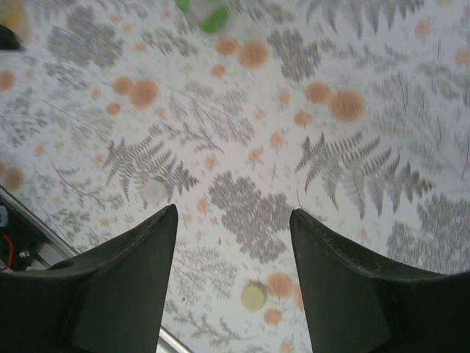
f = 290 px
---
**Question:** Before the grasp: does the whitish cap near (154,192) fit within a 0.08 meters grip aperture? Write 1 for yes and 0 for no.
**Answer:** 1

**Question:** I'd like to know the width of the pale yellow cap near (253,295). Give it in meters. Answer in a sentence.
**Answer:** The physical width of the pale yellow cap near (253,295) comes out to 0.031 meters.

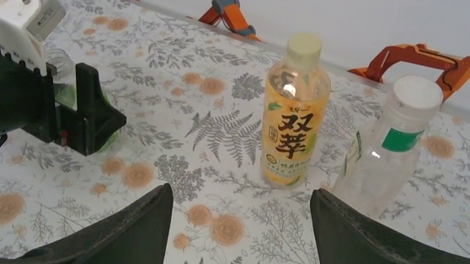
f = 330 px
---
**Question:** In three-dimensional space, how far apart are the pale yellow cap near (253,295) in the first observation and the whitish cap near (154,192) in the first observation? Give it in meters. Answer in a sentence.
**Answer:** The 3D distance between the pale yellow cap near (253,295) in the first observation and the whitish cap near (154,192) in the first observation comes to 0.195 meters.

